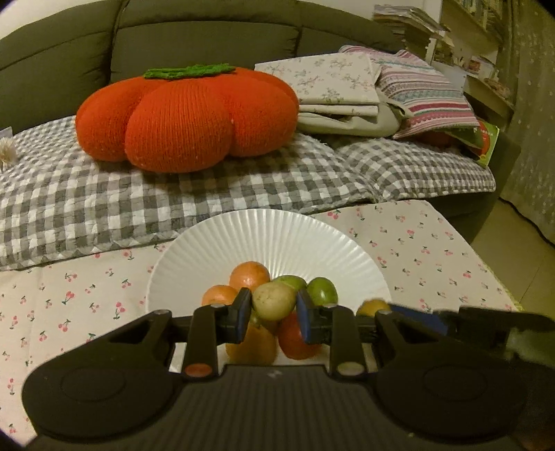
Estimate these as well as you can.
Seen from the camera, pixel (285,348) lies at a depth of 0.180 m.
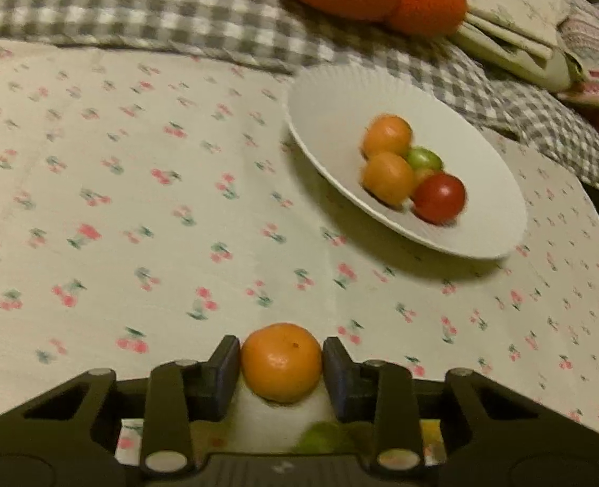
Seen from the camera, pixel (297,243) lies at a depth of 0.232 m.
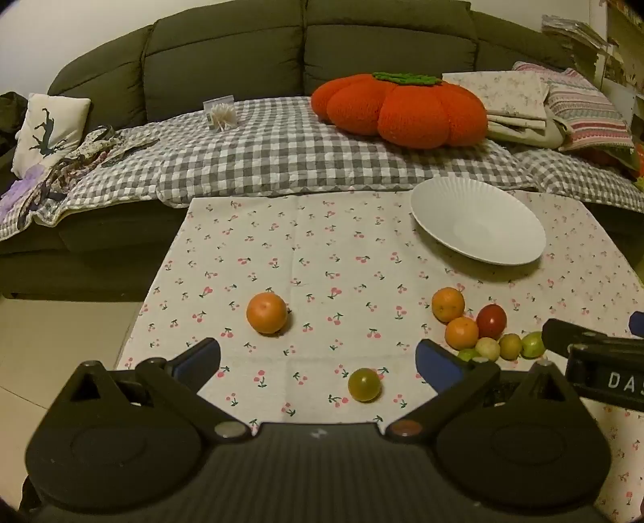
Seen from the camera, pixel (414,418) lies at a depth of 0.064 m.
